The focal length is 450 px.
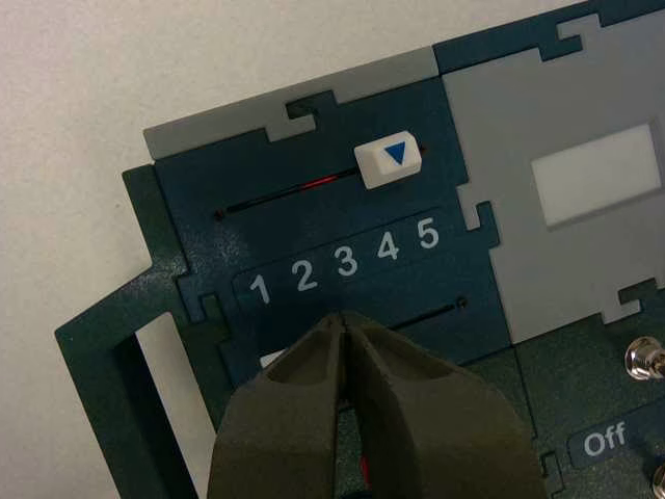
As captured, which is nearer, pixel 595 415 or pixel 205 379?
pixel 205 379

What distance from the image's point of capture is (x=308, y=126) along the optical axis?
144 mm

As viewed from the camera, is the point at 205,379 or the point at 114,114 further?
the point at 114,114

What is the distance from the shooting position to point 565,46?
15.7 centimetres

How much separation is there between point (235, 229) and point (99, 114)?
4.79 inches

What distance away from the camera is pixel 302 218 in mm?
146

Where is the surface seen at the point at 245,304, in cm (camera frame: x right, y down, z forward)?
(-2.8, 1.8, 14.5)

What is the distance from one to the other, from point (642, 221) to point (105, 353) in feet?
0.635

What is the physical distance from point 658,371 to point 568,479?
0.052 meters

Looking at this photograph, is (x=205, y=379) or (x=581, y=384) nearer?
(x=205, y=379)

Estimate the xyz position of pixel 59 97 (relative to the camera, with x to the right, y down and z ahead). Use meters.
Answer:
(-0.130, -0.073, 0.207)

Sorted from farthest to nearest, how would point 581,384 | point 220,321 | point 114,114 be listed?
point 114,114 > point 581,384 > point 220,321

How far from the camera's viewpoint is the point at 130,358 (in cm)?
15.3

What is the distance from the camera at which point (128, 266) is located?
0.722 feet

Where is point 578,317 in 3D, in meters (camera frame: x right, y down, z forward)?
(0.090, 0.025, 0.168)

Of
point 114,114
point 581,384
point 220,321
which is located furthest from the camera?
point 114,114

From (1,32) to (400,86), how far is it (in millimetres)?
190

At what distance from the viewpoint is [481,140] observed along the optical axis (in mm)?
155

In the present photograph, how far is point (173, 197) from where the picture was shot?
139mm

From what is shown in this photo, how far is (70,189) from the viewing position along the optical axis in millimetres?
212

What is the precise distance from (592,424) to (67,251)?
0.242 metres

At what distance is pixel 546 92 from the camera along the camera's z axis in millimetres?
158

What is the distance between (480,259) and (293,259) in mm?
65
